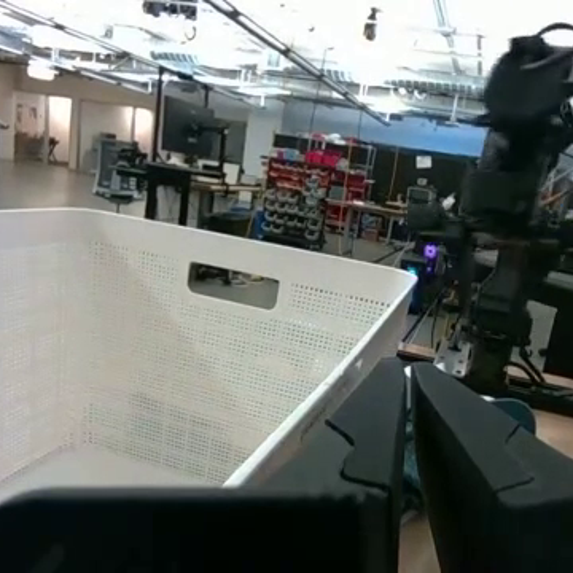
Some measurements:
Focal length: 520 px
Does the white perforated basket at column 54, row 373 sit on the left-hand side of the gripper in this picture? yes
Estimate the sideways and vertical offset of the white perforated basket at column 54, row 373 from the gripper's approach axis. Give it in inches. left: 10.1 / down: 5.8
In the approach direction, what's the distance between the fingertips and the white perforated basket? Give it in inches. 10.5
